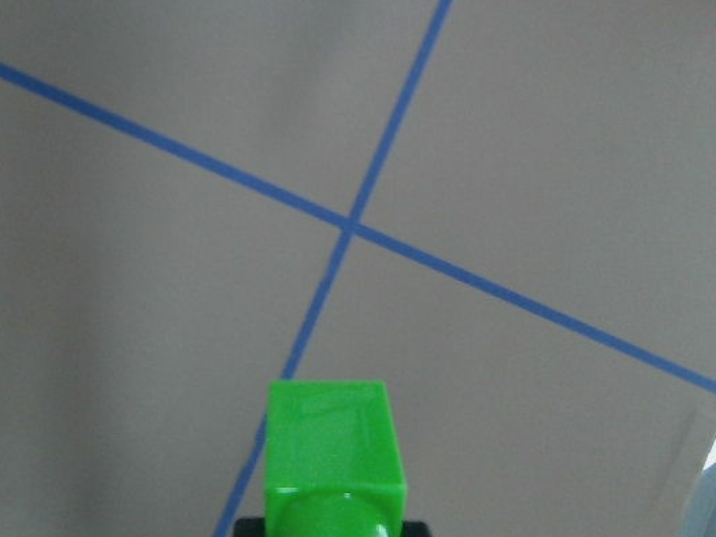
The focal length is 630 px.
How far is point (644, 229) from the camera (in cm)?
54.6
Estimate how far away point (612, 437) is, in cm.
55.6
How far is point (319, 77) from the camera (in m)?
0.481
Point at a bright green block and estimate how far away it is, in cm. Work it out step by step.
Position in the image: (334, 466)
Edges: (267, 461), (400, 461)
Size in pixels = 400 - 267 = 133 px
Actual size ~ 3.1 cm
Distance = focal length * actual size / size in pixels = 630 * 3.1 / 133 = 14.7 cm
